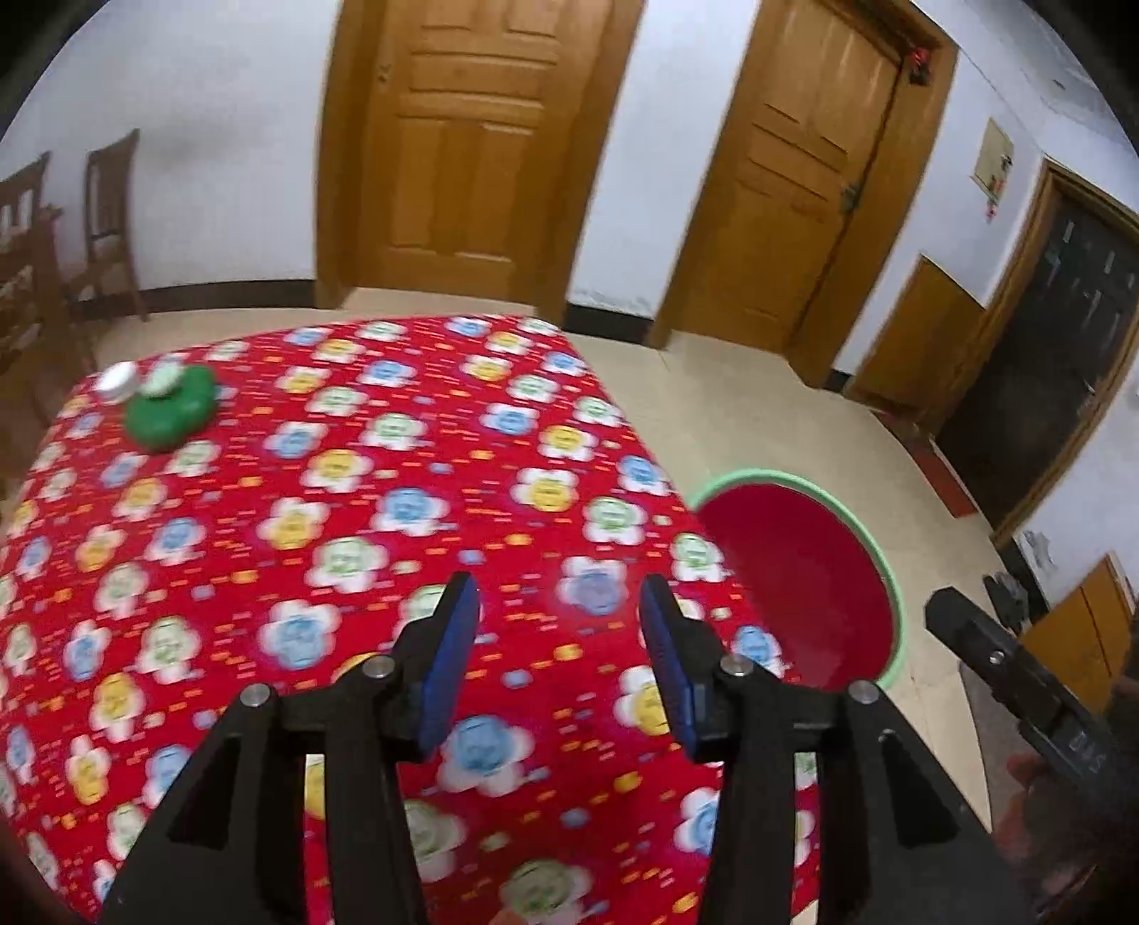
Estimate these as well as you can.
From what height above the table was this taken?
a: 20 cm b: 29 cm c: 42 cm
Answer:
a
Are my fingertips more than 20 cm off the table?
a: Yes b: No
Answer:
b
